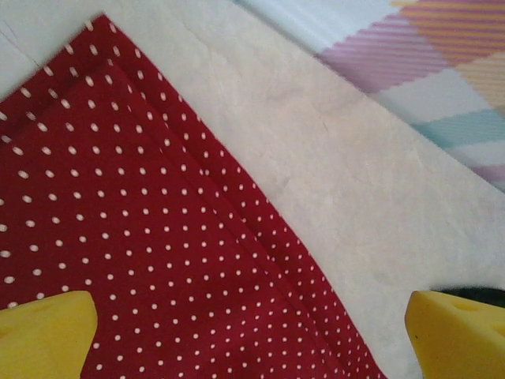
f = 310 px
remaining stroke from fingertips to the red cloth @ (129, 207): 9.9 cm
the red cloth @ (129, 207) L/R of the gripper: left
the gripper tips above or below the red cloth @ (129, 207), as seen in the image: below
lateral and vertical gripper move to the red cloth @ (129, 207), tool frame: 7.4 cm left and 2.1 cm down
